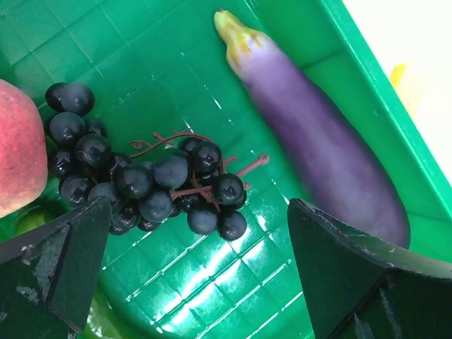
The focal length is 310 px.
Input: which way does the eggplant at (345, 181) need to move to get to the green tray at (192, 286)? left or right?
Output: Left.
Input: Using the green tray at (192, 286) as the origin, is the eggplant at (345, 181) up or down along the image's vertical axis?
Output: Up.
